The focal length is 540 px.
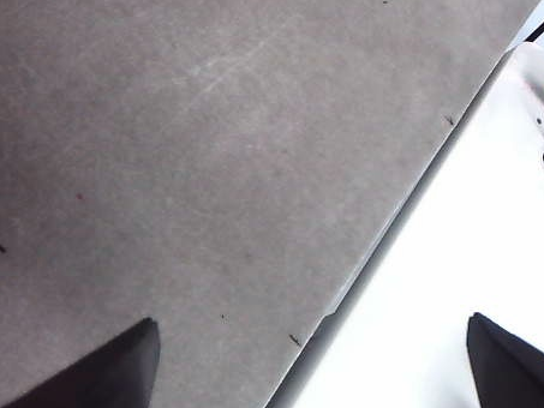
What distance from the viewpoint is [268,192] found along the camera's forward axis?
1.086 ft

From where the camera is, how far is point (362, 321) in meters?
0.334

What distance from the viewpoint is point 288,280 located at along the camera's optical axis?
321mm

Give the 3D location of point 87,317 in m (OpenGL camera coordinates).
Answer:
(-0.088, -0.055, -0.271)

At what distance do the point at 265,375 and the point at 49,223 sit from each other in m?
0.136

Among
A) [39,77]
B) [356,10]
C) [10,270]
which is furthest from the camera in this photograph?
[356,10]

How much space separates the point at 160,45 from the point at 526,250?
0.306m

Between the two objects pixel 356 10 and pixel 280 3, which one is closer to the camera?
pixel 280 3

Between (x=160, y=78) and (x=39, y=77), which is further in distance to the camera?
(x=160, y=78)

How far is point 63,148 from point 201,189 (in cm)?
7.3

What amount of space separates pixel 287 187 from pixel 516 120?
0.236m

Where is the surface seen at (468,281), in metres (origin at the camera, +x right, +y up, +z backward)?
(0.140, -0.055, -0.379)

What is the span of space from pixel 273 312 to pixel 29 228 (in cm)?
13.2

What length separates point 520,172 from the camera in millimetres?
434

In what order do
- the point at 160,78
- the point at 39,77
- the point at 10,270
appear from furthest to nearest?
the point at 160,78 → the point at 39,77 → the point at 10,270

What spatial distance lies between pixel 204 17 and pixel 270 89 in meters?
0.060

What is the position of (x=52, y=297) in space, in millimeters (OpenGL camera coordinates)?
(-103, -44, -267)

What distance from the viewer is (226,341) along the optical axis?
296mm

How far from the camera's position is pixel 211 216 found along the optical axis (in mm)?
312

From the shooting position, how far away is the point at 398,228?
36.7 cm

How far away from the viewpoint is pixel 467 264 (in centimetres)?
38.3

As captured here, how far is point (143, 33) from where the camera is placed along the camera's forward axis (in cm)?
32.4
